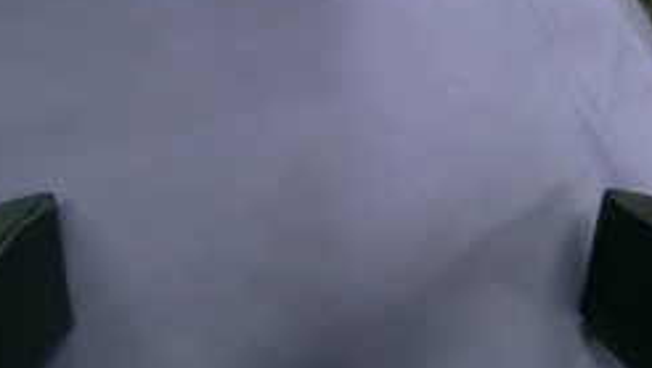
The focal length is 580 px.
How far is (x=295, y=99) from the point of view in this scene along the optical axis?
4.63 inches

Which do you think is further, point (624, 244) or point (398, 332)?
point (398, 332)

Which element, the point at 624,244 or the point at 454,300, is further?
the point at 454,300

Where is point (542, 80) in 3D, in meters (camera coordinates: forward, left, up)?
(0.136, -0.049, 0.024)

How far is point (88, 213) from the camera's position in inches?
3.65

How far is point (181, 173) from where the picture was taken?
96 mm

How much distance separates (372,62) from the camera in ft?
0.405

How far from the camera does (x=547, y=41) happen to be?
0.139 meters

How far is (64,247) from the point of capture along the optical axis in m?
0.091

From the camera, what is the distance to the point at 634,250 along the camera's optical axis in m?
0.089

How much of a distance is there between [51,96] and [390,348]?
0.268 ft

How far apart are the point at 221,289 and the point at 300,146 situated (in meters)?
0.034

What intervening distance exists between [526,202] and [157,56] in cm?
7.7

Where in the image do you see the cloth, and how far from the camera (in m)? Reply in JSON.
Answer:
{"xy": [303, 99], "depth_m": 0.118}

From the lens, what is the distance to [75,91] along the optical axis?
3.95 inches

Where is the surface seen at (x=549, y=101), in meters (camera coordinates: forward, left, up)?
(0.136, -0.050, 0.019)
